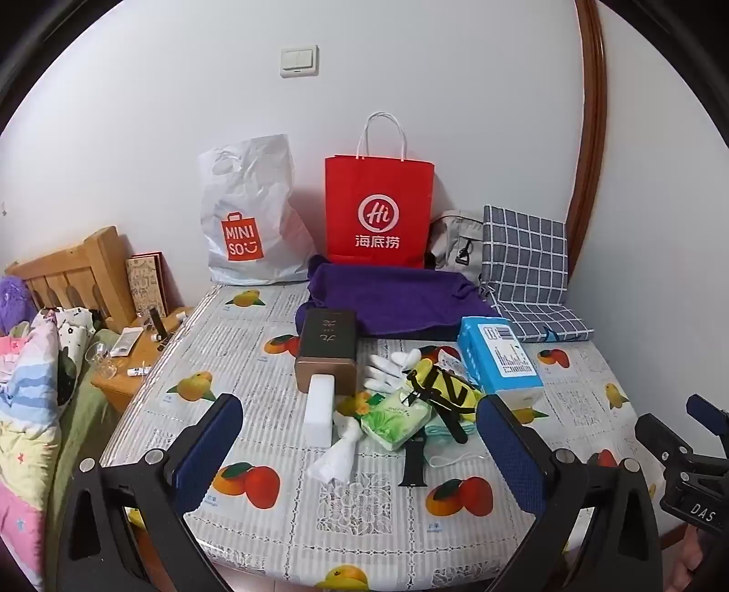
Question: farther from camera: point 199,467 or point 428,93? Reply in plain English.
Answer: It's point 428,93.

